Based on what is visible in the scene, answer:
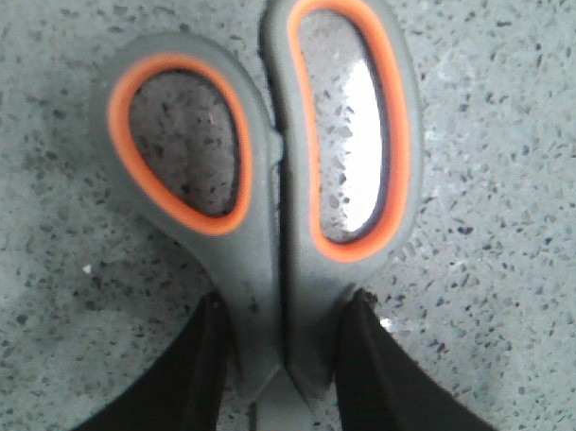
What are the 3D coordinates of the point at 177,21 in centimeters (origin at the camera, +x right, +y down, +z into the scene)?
(-2.7, -4.7, 11.2)

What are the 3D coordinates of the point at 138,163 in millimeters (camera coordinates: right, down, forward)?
(-36, -13, 112)

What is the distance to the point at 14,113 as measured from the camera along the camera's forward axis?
11.3 centimetres

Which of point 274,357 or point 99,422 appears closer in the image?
point 99,422

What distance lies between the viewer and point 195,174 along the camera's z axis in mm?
116

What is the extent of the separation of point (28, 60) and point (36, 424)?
3.72 inches

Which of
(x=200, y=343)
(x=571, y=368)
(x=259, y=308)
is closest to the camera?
(x=200, y=343)

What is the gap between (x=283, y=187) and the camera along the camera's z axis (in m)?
0.113

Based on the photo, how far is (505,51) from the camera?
0.118 m

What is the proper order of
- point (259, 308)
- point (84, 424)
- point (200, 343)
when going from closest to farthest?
point (84, 424)
point (200, 343)
point (259, 308)

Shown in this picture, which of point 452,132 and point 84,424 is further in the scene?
point 452,132

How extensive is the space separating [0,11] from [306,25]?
72 millimetres

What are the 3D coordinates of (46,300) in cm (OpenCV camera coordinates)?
(-6.2, 2.2, 12.2)

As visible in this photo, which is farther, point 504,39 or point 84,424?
point 504,39

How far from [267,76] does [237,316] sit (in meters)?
0.058

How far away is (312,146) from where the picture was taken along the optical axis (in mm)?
111

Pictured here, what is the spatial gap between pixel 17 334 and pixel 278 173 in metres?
0.080

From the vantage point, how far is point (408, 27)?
115 mm

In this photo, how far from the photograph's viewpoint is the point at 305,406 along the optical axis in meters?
0.121

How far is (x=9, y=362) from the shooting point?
12.4 centimetres

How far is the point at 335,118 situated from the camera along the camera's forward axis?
115 millimetres

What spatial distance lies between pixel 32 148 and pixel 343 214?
0.079m

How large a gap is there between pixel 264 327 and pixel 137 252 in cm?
3.8
